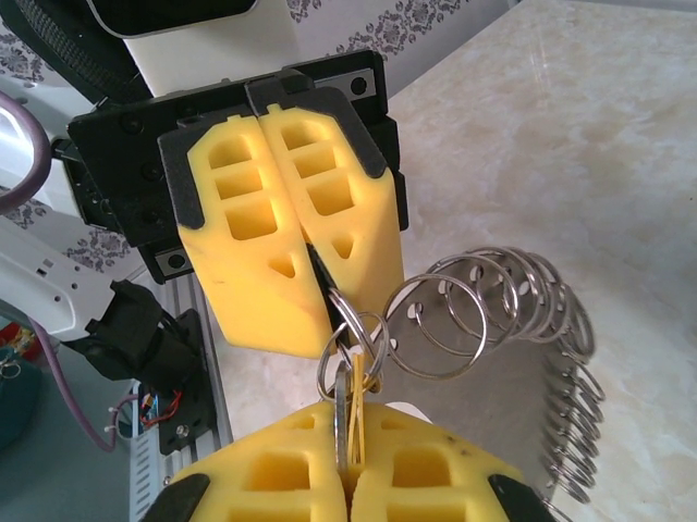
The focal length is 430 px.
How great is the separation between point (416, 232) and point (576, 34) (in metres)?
0.377

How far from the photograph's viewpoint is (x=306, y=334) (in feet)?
0.285

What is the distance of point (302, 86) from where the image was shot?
0.123 m

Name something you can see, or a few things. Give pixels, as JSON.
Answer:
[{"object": "key", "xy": [345, 412]}]

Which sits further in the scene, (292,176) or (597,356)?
(597,356)

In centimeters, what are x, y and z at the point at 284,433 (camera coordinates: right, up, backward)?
(-1.1, -3.0, -7.6)

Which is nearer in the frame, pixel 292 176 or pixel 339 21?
pixel 292 176

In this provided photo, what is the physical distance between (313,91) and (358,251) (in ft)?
0.188

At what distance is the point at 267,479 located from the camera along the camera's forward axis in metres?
0.070

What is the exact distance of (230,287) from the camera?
0.297 ft

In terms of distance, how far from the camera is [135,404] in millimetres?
539

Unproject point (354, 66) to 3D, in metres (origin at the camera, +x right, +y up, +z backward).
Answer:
(0.002, 0.069, -0.147)

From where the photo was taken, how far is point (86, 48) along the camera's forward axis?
172 mm

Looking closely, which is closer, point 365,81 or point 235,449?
point 235,449

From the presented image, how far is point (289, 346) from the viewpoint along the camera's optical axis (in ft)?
0.306

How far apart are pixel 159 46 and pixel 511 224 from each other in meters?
0.382

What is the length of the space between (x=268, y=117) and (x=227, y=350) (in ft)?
1.481

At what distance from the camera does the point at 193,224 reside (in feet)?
0.301
